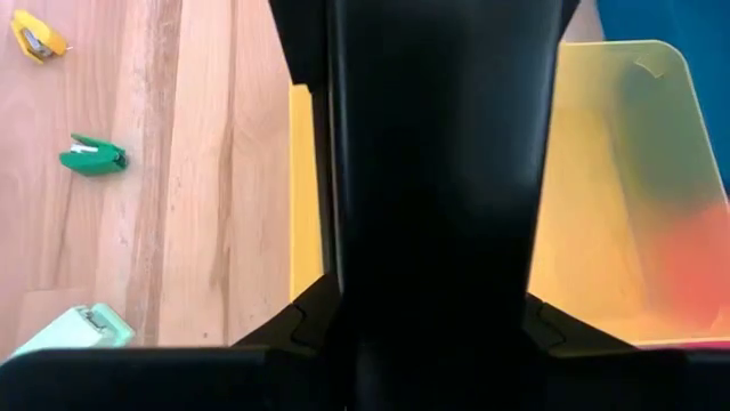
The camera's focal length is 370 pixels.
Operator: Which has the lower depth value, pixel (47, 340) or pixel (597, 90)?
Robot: Pixel (47, 340) is nearer the lens.
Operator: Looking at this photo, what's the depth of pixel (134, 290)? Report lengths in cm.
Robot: Its depth is about 25.5 centimetres.
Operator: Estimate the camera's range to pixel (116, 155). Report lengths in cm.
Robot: Its depth is about 26.4 centimetres.
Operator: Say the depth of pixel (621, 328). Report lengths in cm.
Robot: About 25.7 centimetres.
